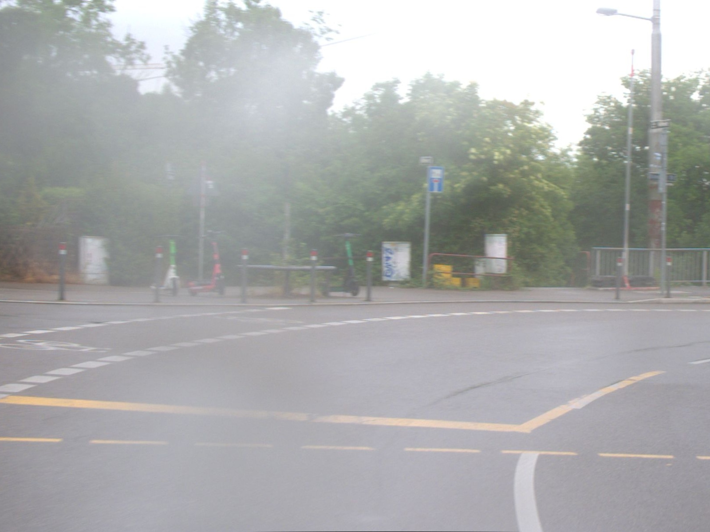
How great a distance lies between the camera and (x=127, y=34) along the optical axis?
5547 centimetres

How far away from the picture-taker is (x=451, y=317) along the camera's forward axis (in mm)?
25709

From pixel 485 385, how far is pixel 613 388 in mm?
1462

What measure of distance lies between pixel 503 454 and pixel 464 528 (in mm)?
2856

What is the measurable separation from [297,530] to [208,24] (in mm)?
52803

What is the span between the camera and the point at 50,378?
14.1m

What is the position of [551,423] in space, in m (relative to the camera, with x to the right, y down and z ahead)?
(1.69, 1.35, 13.10)

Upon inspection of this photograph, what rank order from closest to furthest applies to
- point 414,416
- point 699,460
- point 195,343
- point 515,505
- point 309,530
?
1. point 309,530
2. point 515,505
3. point 699,460
4. point 414,416
5. point 195,343

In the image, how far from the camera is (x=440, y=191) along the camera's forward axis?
37.3m

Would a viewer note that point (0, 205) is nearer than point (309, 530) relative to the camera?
No

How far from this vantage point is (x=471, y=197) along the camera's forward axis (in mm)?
39380

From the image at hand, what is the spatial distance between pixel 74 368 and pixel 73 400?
2.08m

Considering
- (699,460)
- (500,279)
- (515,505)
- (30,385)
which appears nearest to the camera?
(515,505)

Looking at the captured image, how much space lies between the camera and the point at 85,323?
20232 mm

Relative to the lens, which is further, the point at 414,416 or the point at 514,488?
the point at 414,416

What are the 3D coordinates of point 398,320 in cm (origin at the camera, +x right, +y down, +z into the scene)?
(70, 87, 2425)

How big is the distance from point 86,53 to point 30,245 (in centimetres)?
1932

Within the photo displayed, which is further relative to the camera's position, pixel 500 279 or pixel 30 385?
pixel 500 279

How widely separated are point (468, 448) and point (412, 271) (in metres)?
28.7

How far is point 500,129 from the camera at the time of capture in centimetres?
4000

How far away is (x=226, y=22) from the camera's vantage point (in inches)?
2269

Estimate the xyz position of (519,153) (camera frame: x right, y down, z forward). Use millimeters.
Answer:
(4210, -2855, 38745)

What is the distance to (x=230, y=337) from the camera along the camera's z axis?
19.4m
